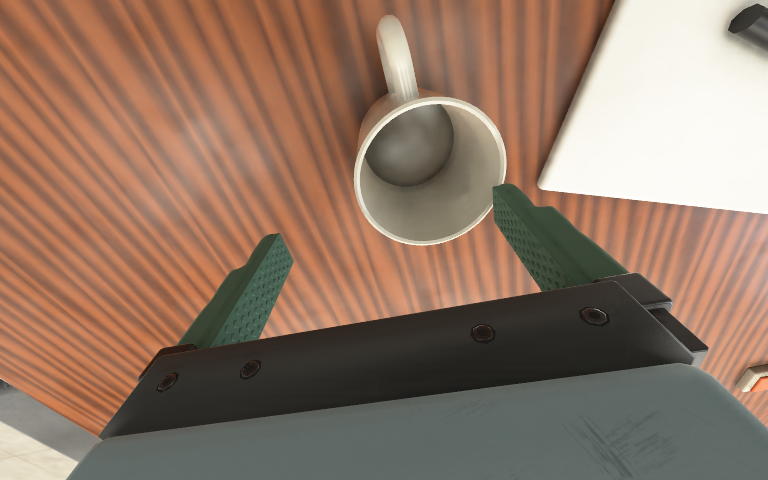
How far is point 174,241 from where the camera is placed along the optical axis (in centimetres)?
25.8

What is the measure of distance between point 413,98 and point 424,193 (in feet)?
0.307

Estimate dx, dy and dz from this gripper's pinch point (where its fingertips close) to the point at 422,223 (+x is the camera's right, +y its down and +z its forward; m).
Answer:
(0.024, -0.004, 0.036)

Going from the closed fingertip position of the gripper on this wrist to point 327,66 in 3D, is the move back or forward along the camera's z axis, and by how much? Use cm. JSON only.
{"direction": "forward", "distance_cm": 4.4}

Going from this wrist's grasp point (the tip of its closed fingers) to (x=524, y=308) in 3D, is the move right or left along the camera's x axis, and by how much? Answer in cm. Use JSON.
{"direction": "right", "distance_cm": 2.8}

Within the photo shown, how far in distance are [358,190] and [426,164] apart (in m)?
0.099

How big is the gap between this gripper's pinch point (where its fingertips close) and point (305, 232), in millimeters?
131

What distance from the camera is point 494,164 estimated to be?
157 millimetres

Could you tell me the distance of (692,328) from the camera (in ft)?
1.234

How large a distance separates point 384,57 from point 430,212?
0.099 metres

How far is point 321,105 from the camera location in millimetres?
208

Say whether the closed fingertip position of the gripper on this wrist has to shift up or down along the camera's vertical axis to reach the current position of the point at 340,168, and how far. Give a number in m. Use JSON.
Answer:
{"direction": "up", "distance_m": 0.051}

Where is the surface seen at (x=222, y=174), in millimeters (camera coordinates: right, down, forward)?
(-129, -52, 230)

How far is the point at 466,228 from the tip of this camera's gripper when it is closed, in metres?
0.050

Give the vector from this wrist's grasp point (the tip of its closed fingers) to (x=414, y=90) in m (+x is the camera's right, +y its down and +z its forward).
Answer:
(0.014, -0.065, -0.014)

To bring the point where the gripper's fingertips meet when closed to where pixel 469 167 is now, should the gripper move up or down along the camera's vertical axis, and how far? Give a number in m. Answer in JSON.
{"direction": "up", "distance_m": 0.041}

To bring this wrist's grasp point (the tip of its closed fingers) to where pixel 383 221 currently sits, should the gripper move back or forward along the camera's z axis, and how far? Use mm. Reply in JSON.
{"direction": "forward", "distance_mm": 20}

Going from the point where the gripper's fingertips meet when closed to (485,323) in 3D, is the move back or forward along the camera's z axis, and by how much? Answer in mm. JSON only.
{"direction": "back", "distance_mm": 93}

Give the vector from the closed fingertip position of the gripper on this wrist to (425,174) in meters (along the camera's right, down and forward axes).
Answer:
(0.033, -0.046, 0.082)

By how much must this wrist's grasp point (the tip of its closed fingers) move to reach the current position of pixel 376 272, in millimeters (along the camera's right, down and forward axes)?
(-8, 40, 140)
